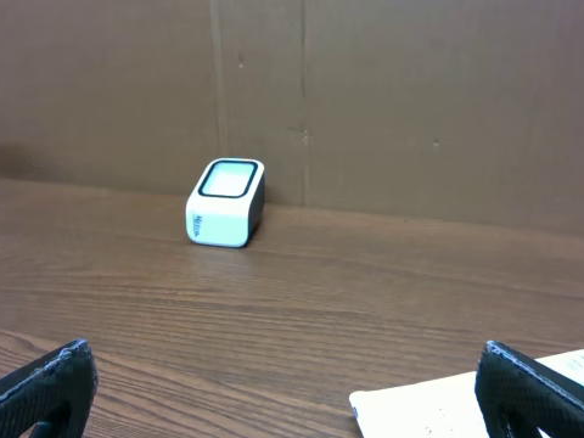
How far are point [179, 27] and point [571, 179] from each other? Measure in inches.
23.9
what is distance of point [398, 31] to the camera
Measure in inches.
20.5
Of point [179, 27] and point [499, 286], which one is farther from the camera?
point [179, 27]
Which of point [460, 281] and point [123, 57] is the camera farther from?
point [123, 57]
Estimate the distance from the camera to point [444, 93]. Measure in inches.
21.1
How far is point [571, 179] from me, looking through this camera? Measure in inches.
21.0
Roughly how far is point [398, 31] from point [444, 93] in the actual scene? Measure in inches.
4.1
